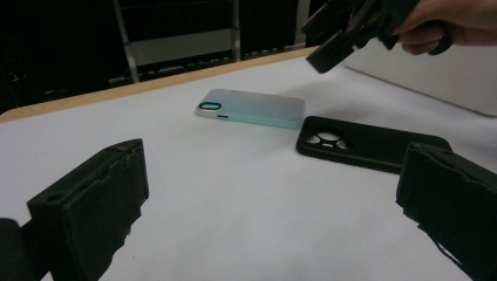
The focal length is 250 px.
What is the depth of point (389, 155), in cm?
26.5
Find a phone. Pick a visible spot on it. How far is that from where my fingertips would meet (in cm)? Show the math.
Where the fingertips would meet: pixel (271, 155), depth ≈ 11.2 cm
Phone: pixel (273, 110), depth ≈ 34.5 cm
Forward = object depth - fingertip depth = 34.5 - 11.2 = 23.3 cm
Right of the fingertips ≈ 2.5 cm
Down from the fingertips ≈ -4.7 cm
Straight-line distance = √(forward² + right² + down²) = √(23.3² + 2.5² + (-4.7)²) = 23.9 cm
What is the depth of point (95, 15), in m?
1.424
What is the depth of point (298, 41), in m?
2.732
